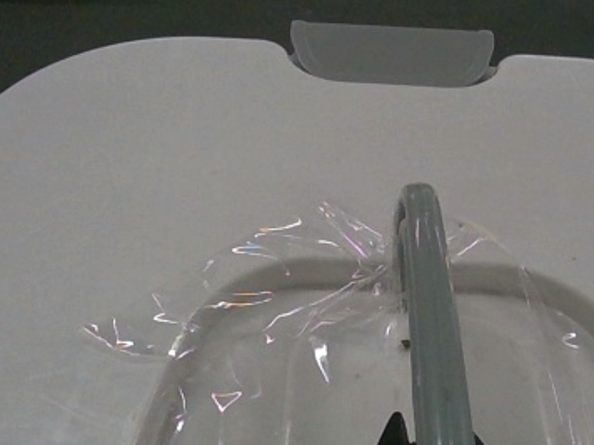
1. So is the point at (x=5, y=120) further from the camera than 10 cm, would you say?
yes
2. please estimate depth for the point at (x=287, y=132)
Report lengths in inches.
Around 7.4 in.
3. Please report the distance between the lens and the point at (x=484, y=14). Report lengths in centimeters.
The depth is 84.0 cm.
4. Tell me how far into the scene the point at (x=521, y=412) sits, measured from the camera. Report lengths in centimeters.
The depth is 12.2 cm.
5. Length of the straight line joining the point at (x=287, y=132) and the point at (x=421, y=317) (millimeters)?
Somewhere around 110 mm.
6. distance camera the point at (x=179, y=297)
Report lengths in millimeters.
Roughly 147 mm.
